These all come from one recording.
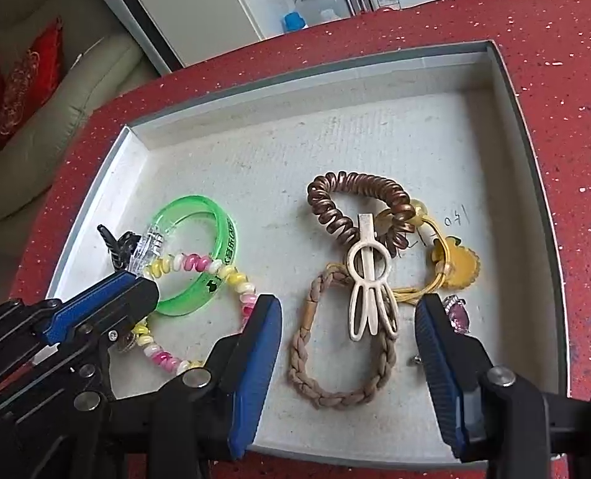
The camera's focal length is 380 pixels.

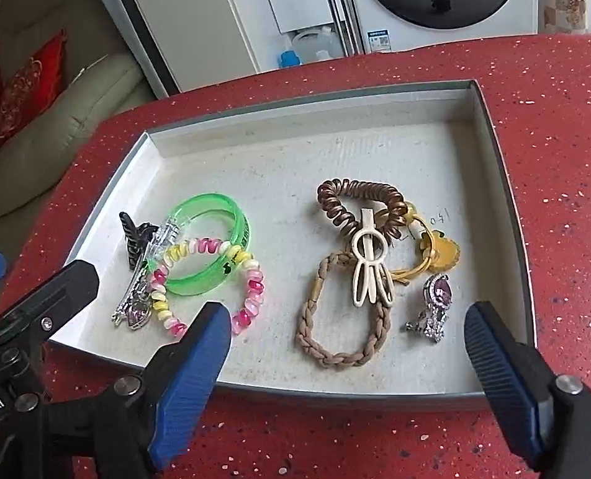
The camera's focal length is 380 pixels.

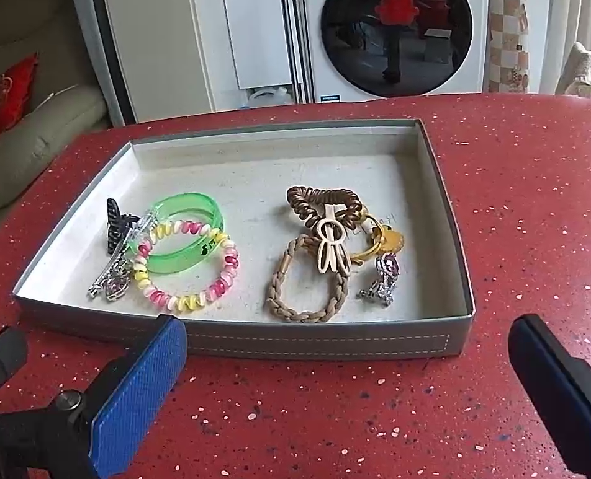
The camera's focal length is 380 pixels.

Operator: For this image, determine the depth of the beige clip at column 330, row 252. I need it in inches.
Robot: 9.0
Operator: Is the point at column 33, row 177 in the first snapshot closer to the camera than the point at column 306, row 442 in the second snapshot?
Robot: no
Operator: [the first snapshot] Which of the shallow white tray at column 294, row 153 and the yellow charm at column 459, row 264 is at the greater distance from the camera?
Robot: shallow white tray
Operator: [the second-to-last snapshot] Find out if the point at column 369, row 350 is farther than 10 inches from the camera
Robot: no
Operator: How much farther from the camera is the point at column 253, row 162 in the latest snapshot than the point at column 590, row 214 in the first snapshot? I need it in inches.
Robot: 8.4
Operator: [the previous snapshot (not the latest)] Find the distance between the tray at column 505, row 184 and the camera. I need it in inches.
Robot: 6.8
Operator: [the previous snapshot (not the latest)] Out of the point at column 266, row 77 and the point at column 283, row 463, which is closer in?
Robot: point at column 283, row 463
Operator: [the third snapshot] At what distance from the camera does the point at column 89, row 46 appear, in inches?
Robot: 36.1
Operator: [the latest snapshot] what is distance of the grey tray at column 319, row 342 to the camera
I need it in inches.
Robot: 7.1
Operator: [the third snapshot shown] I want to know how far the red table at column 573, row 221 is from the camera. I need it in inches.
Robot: 9.3
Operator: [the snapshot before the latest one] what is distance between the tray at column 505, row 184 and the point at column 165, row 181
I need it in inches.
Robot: 10.9
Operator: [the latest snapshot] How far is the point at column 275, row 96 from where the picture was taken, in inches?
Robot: 51.2
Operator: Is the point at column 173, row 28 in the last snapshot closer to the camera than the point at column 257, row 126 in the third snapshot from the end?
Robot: no
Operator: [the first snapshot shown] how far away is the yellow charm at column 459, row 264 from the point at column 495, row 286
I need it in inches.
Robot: 0.8
